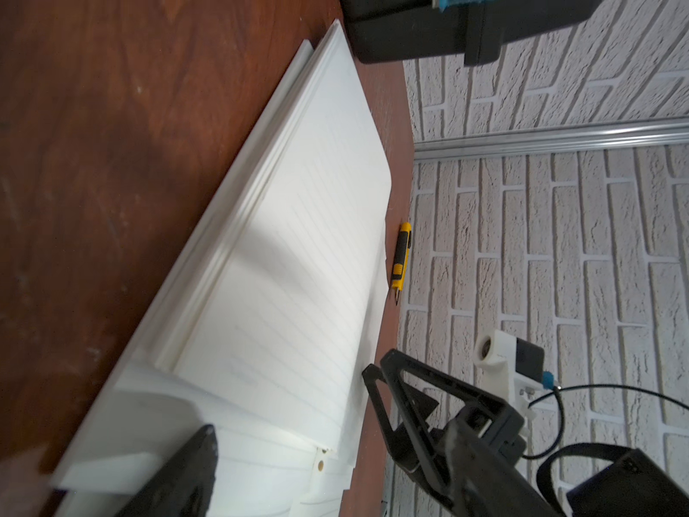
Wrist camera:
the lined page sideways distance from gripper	left: 2.8 cm
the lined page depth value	12.5 cm
